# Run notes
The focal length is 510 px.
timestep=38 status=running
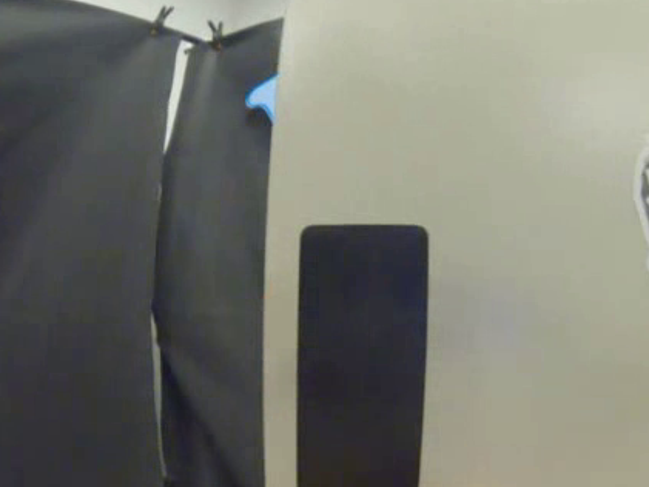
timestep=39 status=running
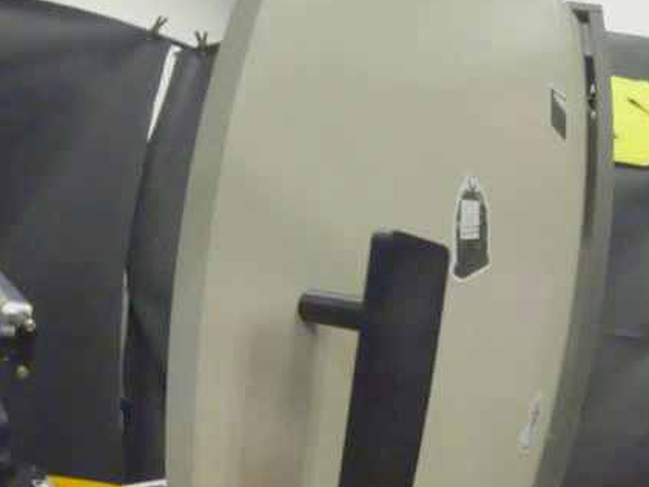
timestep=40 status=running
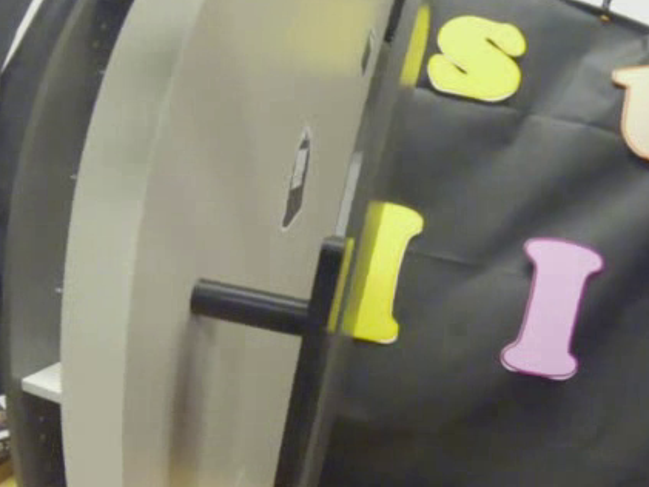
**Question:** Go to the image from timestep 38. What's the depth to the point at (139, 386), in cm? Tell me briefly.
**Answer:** Depth: 88.9 centimeters.

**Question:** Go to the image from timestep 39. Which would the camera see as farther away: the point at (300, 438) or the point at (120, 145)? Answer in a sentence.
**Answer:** The point at (120, 145), it's more distant.

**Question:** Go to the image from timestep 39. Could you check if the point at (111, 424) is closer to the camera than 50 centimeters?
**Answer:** nope

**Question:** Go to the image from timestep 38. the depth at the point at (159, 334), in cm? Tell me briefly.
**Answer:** Maybe 98.5 centimeters.

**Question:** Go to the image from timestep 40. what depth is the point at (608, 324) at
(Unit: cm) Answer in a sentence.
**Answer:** I'd estimate 81.0 centimeters.

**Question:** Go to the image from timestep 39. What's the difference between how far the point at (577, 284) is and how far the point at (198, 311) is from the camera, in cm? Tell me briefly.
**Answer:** Approximately 25.5 centimeters.

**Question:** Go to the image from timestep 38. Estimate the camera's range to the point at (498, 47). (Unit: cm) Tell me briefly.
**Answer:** Looks like 15.5 centimeters.

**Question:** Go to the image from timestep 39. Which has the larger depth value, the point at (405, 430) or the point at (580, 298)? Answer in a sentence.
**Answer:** The point at (580, 298), it's more distant.

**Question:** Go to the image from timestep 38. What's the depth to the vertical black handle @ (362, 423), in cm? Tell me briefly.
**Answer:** Somewhere near 10.6 centimeters.

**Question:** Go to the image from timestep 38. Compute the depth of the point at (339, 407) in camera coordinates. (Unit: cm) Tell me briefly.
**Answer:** Roughly 10.8 centimeters.

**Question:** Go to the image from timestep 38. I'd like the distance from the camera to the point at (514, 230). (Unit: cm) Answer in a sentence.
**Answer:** I'd say 13.9 centimeters.

